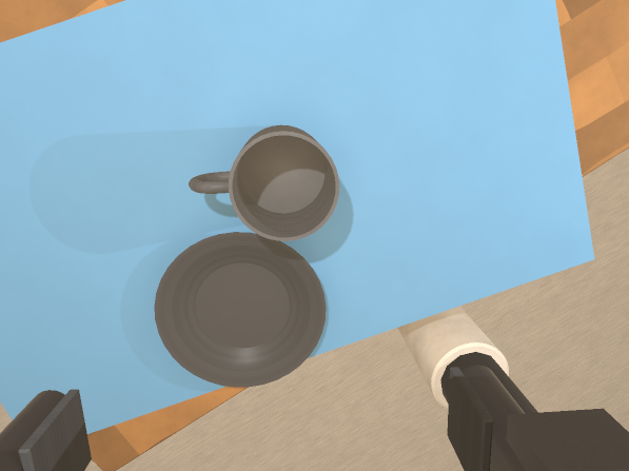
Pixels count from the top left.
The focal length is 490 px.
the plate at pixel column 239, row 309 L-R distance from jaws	left 55 mm
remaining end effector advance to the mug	362 mm
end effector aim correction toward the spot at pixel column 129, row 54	left 138 mm, up 130 mm
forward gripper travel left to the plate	366 mm
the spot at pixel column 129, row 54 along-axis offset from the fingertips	356 mm
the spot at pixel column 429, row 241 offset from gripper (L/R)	right 143 mm
